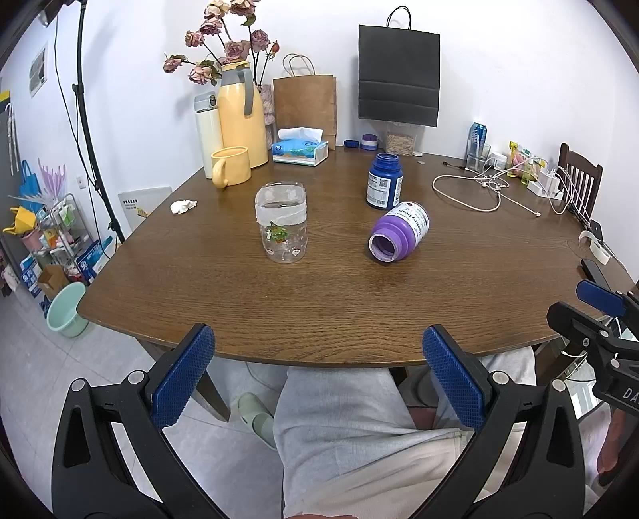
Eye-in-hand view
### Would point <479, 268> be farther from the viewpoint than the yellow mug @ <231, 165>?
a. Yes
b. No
b.

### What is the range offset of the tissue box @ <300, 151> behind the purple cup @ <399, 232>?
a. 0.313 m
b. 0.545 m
a.

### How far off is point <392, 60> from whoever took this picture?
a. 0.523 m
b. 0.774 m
a.

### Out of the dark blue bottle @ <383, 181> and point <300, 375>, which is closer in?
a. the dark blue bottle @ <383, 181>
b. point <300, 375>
b.

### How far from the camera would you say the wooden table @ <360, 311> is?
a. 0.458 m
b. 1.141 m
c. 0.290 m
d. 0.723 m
c.

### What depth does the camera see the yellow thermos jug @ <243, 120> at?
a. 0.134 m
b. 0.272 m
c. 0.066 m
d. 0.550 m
d.

